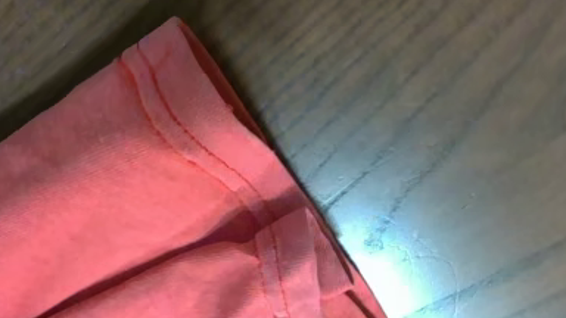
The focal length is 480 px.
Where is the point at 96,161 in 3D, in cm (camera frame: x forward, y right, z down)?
(14.8, -5.6, 0.1)

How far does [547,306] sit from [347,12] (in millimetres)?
144

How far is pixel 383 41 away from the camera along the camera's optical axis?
5.89 inches

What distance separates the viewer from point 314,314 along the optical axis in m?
0.16

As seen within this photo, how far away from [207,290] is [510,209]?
11.4 centimetres

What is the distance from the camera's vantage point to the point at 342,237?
0.17 meters

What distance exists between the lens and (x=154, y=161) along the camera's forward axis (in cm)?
15.0

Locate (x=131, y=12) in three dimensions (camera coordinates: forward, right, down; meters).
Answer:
(0.144, -0.043, -0.042)

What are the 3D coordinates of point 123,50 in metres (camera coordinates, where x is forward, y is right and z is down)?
(0.146, -0.047, -0.032)

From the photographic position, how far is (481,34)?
15.0 centimetres

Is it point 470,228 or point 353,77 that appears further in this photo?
point 470,228

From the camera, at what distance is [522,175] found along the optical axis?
0.17 m

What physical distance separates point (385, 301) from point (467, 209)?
1.88 inches

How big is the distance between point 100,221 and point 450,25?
12.7cm

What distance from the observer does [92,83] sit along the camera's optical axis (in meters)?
0.15

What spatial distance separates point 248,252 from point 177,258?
0.03 metres

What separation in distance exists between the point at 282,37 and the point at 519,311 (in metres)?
0.14

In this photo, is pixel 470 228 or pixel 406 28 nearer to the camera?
pixel 406 28

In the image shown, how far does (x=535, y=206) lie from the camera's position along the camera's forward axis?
17.1 cm

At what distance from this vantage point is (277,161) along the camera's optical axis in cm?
15.5
